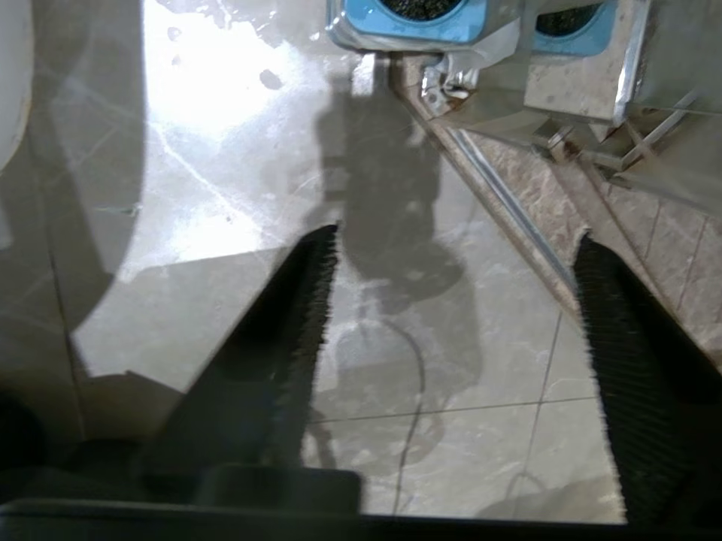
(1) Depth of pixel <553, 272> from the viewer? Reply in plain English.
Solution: Maybe 22.9 inches.
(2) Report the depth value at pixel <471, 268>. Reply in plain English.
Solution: 23.8 inches, roughly.
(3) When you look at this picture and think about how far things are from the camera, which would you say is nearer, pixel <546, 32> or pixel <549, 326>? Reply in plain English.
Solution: The nearer one is pixel <546, 32>.
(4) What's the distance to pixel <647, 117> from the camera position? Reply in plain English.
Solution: I'd say 7.9 inches.
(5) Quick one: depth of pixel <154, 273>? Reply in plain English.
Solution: The depth is 21.6 inches.
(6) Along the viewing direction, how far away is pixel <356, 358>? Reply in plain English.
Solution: I'd say 24.8 inches.
